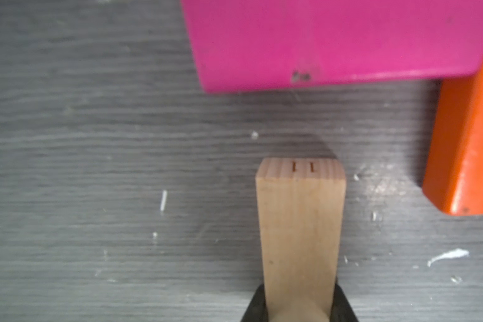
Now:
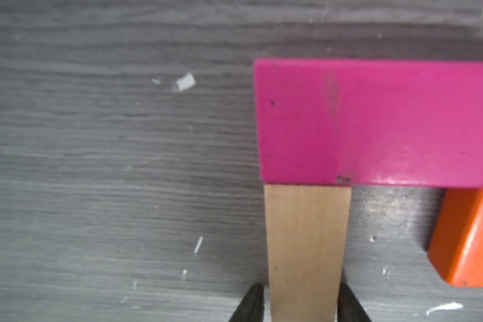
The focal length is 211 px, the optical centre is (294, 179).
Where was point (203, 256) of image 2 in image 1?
[171, 214]
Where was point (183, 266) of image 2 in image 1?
[152, 228]
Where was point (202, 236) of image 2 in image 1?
[165, 189]
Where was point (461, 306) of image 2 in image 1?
[467, 252]
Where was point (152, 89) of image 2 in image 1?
[73, 2]
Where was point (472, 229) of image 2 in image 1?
[469, 135]
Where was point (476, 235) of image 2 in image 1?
[475, 142]
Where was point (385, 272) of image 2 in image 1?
[375, 217]
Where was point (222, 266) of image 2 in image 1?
[193, 224]
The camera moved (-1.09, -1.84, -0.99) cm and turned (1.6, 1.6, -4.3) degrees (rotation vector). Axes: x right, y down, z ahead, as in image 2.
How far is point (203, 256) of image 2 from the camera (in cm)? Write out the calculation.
In image 1: (171, 214)
Lens distortion: small
Corrected for the turn = (171, 214) rotated by (-1.6, -1.6, 4.3) degrees = (160, 211)
Parallax in y = 211 − 256 = -45 px
Pixels from centre = 211 − 179 = 32 px
Depth = (focal length × move down − pixels from centre × move ahead) ÷ parallax = (211 × (-1.84) − 32 × (-0.99)) ÷ (-45) = (-388.24 − (-31.68)) ÷ (-45) = -356.56 ÷ (-45) = 7.9 cm
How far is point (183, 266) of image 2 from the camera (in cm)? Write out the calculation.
In image 1: (152, 228)
Lens distortion: small, but non-square pixels can throw off triangulation
Depth ≈ 8.7 cm
